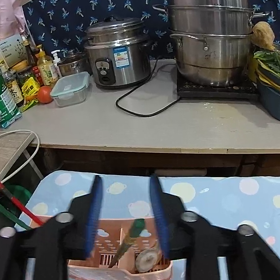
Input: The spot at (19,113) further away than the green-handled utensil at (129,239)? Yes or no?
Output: Yes
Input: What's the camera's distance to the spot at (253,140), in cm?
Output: Looks like 43.5 centimetres.
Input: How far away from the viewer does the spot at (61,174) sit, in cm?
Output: 49.1 centimetres, roughly.
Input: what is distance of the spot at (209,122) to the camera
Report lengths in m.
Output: 0.514 metres from the camera.
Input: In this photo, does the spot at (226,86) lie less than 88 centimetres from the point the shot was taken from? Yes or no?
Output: Yes
